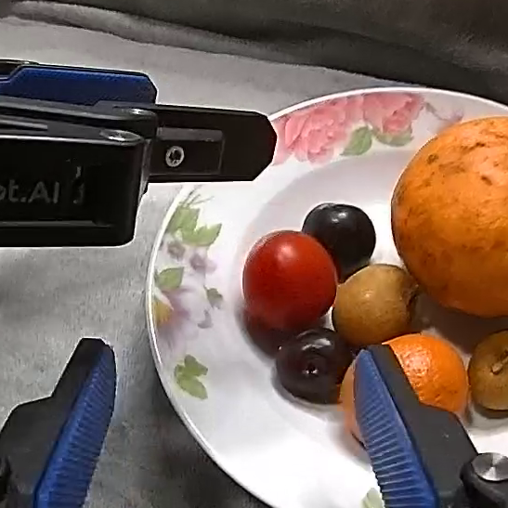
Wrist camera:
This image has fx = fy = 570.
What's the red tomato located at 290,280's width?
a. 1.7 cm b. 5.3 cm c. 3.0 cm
c

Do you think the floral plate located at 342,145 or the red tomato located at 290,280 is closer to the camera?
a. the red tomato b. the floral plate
a

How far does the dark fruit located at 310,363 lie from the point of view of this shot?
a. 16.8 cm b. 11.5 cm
a

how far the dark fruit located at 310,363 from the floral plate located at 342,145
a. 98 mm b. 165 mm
a

